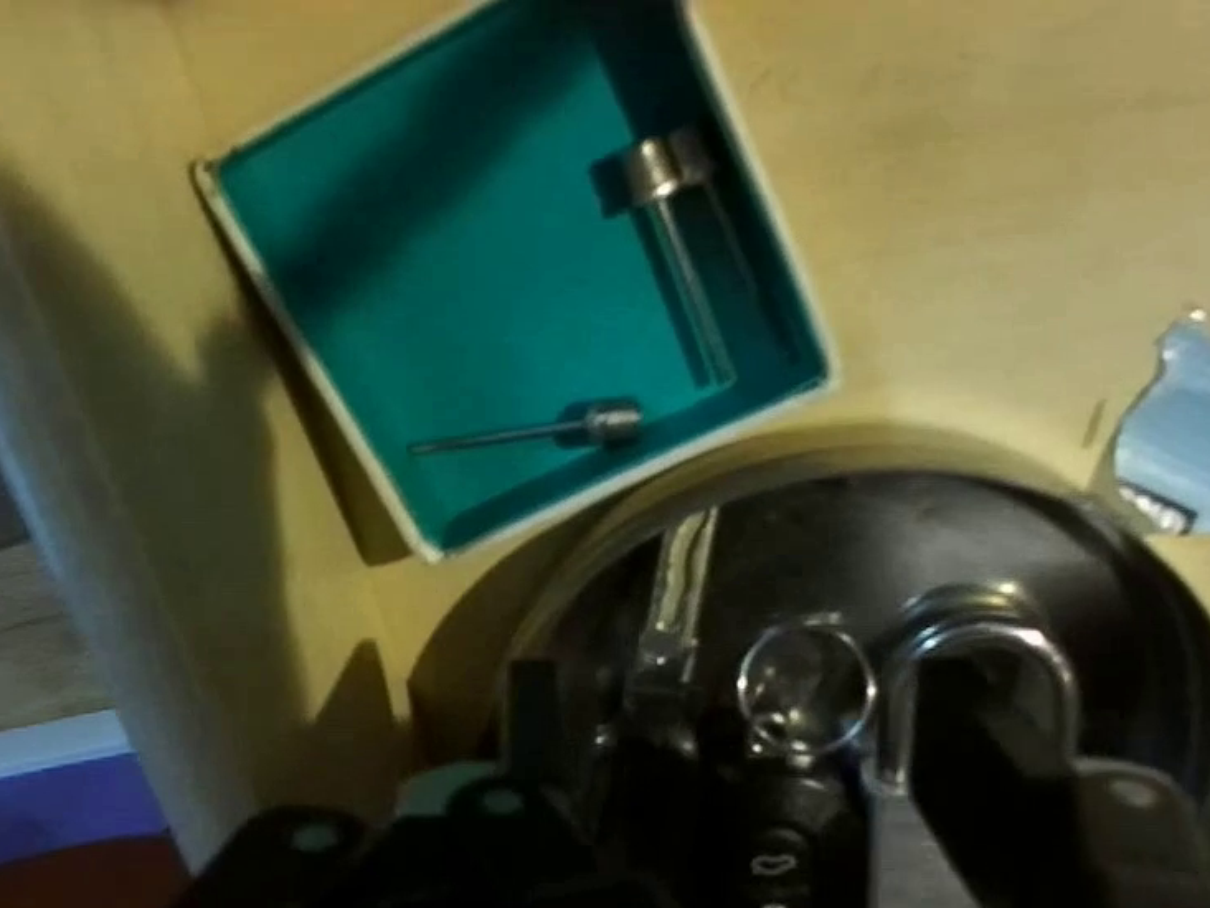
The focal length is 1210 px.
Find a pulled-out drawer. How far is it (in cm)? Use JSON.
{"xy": [1040, 195], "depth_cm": 17.7}
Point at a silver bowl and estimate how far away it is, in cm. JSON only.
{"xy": [857, 530], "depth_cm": 19.7}
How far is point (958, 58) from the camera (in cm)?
17.0
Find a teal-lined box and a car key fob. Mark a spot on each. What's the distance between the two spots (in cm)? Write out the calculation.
Teal-lined box: at (448, 296), depth ≈ 18.7 cm
Car key fob: at (778, 877), depth ≈ 20.3 cm
Offset in the image plane ≈ 10.8 cm
Depth offset = 20.3 - 18.7 = 1.6 cm
Straight-line distance = √(offset in the image plane² + depth offset²) = √(10.8² + 1.6²) = 10.9 cm
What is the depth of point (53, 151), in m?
0.137
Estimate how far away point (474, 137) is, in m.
0.176
